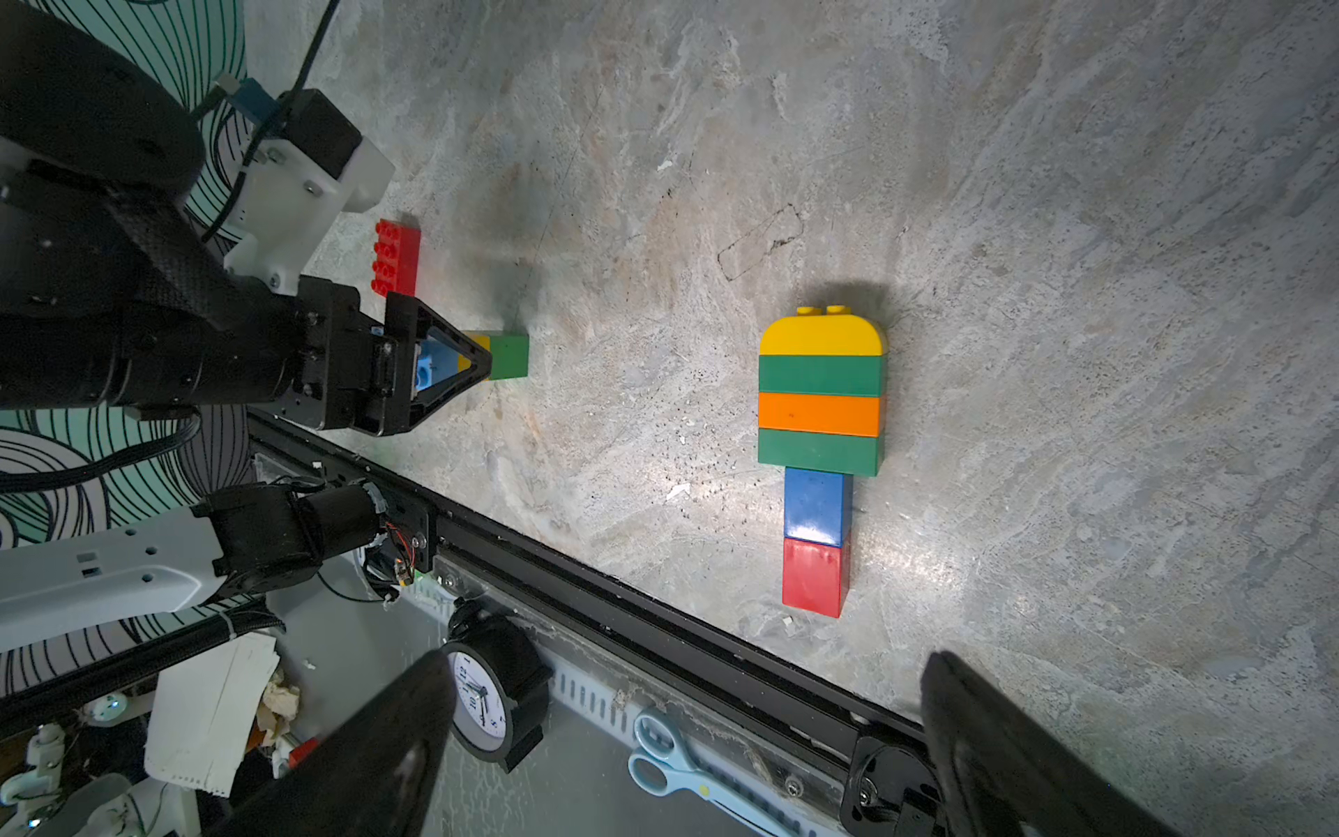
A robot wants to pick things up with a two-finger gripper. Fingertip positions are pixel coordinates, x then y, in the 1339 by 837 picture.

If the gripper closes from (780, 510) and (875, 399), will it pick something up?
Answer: No

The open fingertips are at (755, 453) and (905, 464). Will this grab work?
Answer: Yes

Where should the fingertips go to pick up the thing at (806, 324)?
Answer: [[753, 450], [906, 466]]

